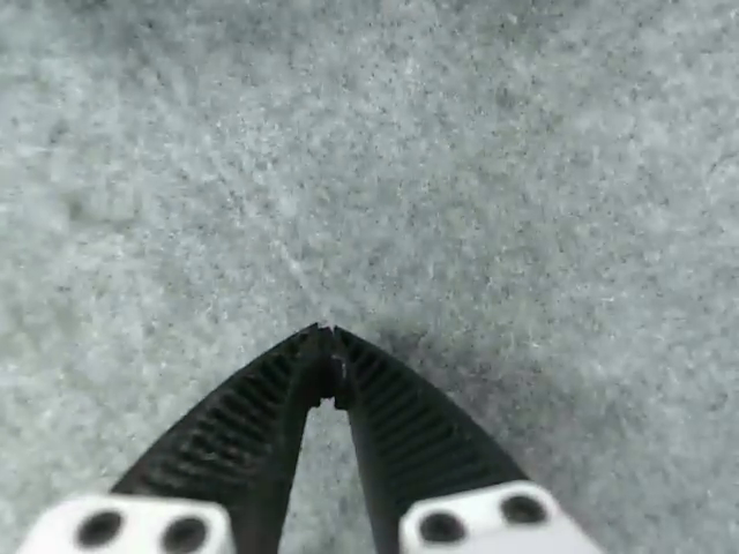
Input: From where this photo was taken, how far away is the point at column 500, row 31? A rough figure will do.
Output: About 14 centimeters.
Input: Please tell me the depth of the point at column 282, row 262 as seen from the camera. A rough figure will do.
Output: It's about 14 centimeters away.
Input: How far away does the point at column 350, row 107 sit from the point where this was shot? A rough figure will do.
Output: The camera is 14 centimeters from the point at column 350, row 107.
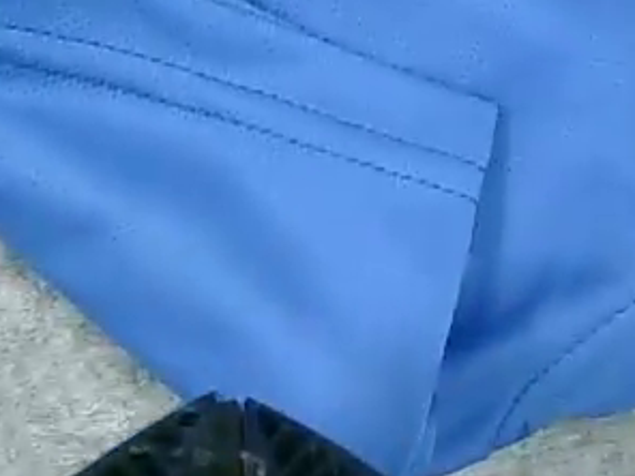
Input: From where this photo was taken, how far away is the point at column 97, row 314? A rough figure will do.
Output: About 18 centimeters.
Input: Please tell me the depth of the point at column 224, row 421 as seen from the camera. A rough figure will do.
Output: It's about 13 centimeters away.
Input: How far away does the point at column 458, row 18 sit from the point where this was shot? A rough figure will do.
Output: The camera is 18 centimeters from the point at column 458, row 18.
